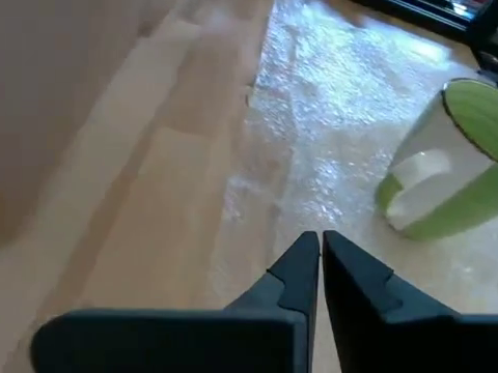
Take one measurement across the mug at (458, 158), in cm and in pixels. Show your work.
Actual span ~ 8.2 cm
Edges: (428, 107), (493, 217)
Apparent span = sqrt((493 - 428)**2 + (217 - 107)**2) = 128 px
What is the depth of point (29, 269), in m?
0.175
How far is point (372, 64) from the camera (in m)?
0.418
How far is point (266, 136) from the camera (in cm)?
28.6
